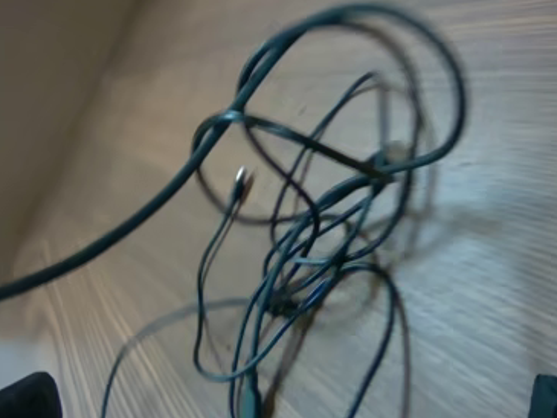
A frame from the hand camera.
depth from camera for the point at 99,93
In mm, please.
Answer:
Roughly 838 mm
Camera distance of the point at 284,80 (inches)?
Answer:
Roughly 14.9 in
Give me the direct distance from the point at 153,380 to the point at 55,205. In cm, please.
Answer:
Roughly 51.3 cm
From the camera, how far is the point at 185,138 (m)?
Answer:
Roughly 0.486 m
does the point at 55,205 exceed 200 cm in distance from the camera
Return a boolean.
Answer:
False
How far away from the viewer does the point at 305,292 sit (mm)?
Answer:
Roughly 273 mm
